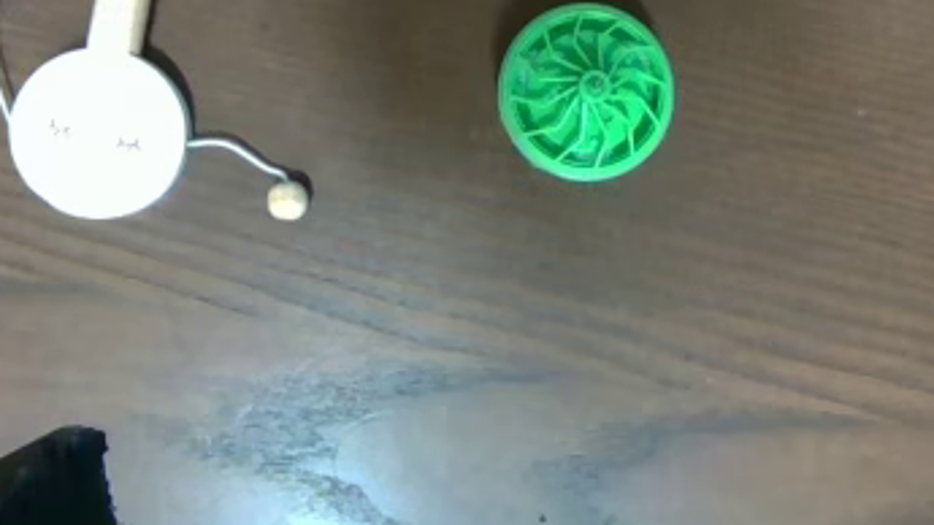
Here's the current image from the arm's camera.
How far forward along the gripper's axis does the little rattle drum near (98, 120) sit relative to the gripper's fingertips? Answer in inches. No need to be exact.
approximately 7 inches
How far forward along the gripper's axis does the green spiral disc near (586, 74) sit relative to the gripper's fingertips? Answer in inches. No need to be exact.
approximately 7 inches
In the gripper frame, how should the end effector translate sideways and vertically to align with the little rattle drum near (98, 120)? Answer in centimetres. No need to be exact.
12 centimetres to the left, then 3 centimetres down
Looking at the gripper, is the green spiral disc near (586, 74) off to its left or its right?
right
